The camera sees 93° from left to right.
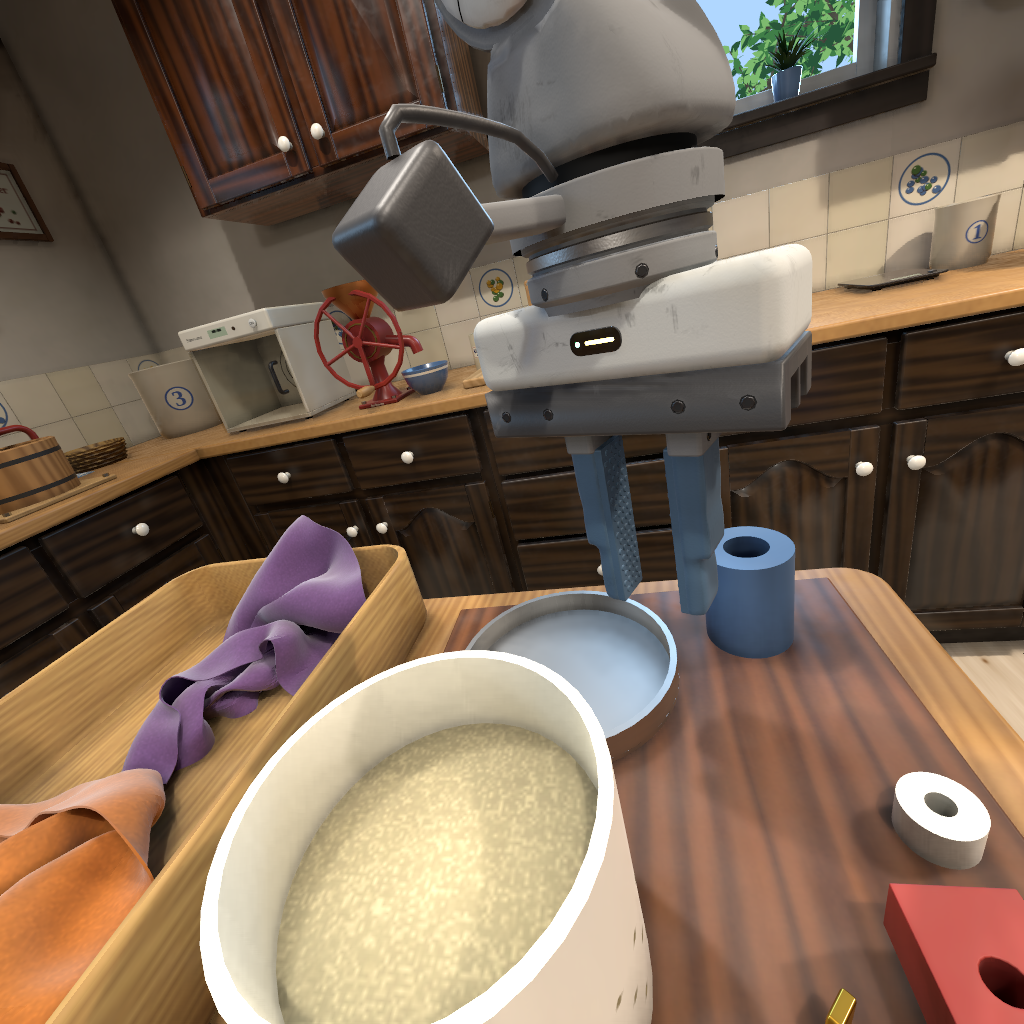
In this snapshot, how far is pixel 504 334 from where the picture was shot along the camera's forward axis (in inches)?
7.13

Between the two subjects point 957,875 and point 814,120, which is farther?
point 814,120

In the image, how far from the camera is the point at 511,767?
7.05 inches

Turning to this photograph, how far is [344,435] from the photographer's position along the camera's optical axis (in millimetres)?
1327

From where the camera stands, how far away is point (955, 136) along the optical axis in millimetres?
1247

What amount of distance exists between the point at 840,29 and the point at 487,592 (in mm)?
5163

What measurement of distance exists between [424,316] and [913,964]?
180.7 cm

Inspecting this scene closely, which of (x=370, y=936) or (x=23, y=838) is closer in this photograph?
(x=370, y=936)

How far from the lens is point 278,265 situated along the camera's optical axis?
1719 millimetres

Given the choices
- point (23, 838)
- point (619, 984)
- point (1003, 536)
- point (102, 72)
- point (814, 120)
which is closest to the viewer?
point (619, 984)

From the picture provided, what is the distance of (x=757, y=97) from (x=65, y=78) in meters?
2.168

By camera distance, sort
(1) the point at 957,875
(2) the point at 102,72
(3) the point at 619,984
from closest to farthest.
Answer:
(3) the point at 619,984, (1) the point at 957,875, (2) the point at 102,72

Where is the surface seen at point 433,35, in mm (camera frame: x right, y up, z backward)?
(-180, 1092, -1111)

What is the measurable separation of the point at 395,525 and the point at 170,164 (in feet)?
4.864

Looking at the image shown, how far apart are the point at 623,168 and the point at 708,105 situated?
2.7cm

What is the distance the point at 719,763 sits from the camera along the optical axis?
0.740ft

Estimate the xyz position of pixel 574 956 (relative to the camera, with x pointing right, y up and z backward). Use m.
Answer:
(0.013, -0.095, -0.104)

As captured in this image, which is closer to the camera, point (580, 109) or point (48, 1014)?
point (580, 109)

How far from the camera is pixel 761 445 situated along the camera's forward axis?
1111 mm

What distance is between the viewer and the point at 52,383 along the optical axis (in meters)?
1.592

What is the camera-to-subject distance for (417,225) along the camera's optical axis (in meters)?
0.098

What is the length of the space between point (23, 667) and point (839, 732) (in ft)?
4.514

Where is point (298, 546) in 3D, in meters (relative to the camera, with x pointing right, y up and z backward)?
(-0.180, -0.029, -0.409)
